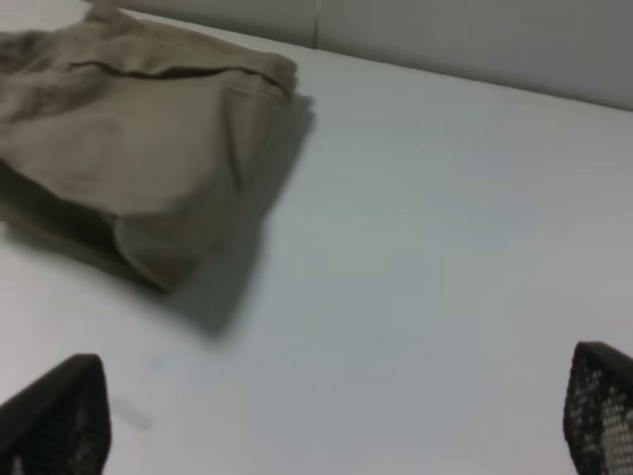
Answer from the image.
What's the range from the camera to the point at (516, 229)?
about 51 centimeters
Tell which is farther away: the point at (279, 175) or the point at (112, 163).
the point at (279, 175)
Is it the point at (15, 76) or the point at (574, 82) that's closer to the camera?
the point at (15, 76)
